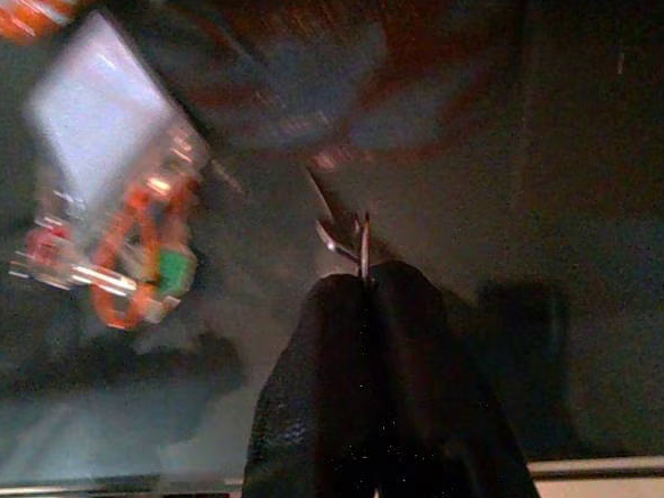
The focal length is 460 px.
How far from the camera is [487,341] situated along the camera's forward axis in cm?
11.8

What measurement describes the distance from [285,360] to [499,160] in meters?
0.081

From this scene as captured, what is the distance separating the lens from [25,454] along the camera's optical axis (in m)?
0.173

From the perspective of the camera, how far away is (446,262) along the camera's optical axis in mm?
123

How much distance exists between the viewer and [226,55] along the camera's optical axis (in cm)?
15.9

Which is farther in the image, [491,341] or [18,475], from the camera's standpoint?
[18,475]

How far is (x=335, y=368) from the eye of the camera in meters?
0.066

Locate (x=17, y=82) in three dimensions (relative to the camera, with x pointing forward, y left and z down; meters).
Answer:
(0.199, 0.139, -0.074)

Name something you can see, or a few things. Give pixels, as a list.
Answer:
- keys (360, 239)

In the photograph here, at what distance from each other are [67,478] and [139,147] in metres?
0.123

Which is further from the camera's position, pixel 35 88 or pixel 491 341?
pixel 35 88

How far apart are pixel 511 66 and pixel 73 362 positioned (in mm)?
177

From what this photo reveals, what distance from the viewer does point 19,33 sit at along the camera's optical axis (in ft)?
0.643

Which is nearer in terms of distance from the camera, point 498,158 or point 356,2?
point 498,158

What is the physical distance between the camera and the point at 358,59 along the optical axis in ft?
0.460

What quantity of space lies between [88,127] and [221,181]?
66mm

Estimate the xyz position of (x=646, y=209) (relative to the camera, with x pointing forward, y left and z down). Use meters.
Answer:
(0.109, -0.074, -0.009)

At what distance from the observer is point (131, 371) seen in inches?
6.26
